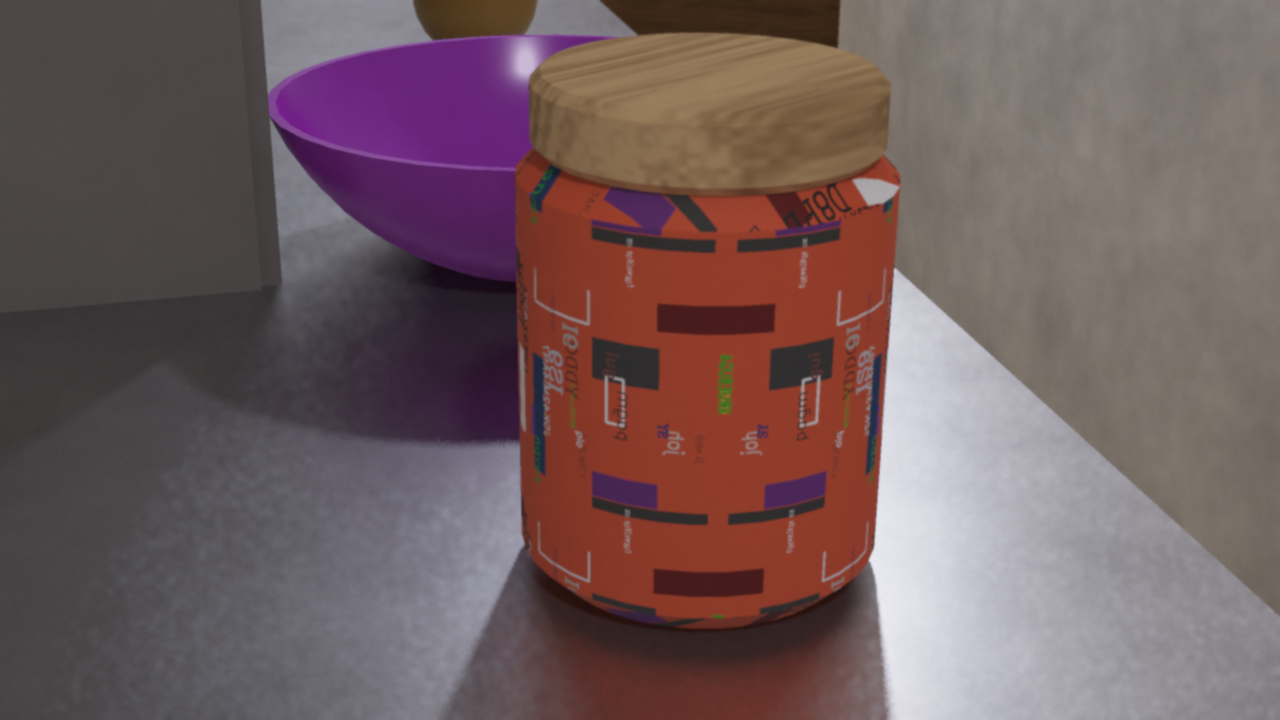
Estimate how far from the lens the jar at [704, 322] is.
30.6 centimetres
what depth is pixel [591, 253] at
30.8 centimetres
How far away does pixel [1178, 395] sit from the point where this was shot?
84.9 centimetres
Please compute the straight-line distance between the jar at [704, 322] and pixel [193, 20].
23.2 centimetres
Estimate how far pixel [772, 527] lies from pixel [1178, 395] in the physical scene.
57.8 centimetres
